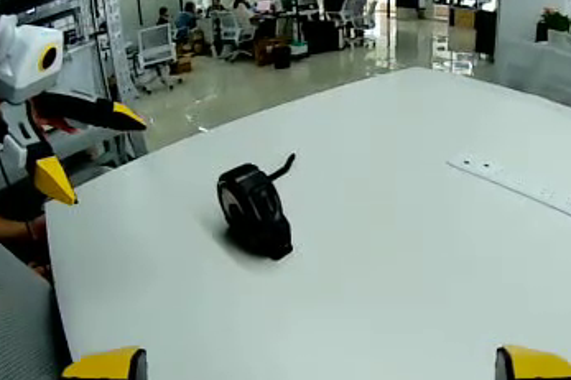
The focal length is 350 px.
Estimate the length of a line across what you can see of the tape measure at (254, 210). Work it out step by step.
Physical size ≈ 9.8 cm
Opposite edges: (253, 251), (256, 164)
Apparent size = √((256 - 253)² + (251 - 164)²) = 87 px
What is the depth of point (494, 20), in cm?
447.6
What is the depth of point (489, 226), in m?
0.400
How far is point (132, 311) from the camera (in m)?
0.307
